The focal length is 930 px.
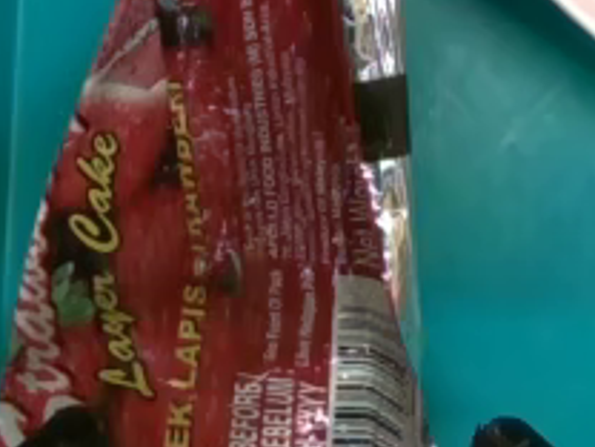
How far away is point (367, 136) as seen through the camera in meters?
0.115

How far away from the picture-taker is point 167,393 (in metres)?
0.138

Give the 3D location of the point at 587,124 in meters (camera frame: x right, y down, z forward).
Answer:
(0.044, -0.015, 0.141)

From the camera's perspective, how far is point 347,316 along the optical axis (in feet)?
0.435

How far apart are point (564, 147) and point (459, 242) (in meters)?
0.022

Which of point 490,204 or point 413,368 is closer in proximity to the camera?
point 413,368

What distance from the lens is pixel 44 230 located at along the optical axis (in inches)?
5.02

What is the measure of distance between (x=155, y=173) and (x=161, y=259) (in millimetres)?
13

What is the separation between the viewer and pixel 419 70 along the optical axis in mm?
141

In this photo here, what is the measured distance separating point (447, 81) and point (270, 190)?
1.31 inches

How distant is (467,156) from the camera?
14.2cm

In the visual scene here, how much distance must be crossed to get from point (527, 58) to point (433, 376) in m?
0.051

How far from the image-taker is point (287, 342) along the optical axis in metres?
0.136

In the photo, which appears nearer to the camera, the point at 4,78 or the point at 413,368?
the point at 413,368

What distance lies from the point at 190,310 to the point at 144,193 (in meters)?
0.019

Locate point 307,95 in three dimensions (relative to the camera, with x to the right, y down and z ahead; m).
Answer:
(0.001, -0.017, 0.122)

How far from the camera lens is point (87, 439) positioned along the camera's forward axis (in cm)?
8.9

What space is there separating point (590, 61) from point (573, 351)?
4.4 centimetres

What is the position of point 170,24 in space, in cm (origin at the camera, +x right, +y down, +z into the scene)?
(-1.7, -2.6, 12.2)

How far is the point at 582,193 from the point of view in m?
0.142
